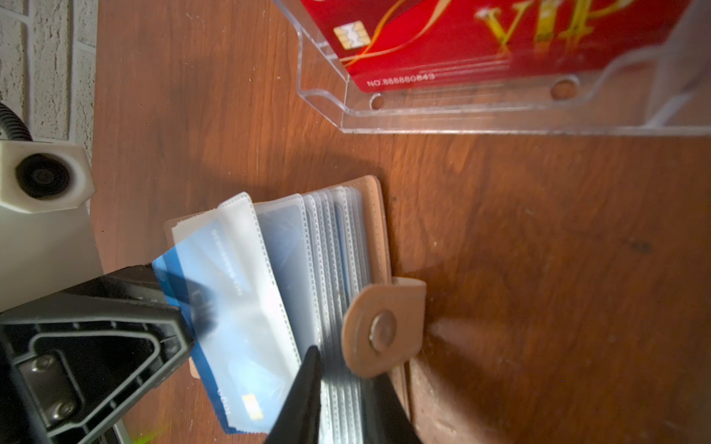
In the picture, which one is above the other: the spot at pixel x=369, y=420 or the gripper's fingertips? The gripper's fingertips appear above the spot at pixel x=369, y=420 in the picture.
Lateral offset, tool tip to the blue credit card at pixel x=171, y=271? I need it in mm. Should be 87 mm left.
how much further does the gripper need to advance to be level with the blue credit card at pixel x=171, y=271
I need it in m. Roughly 0.038 m ahead of the tips.
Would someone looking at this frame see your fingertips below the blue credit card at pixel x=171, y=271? Yes.
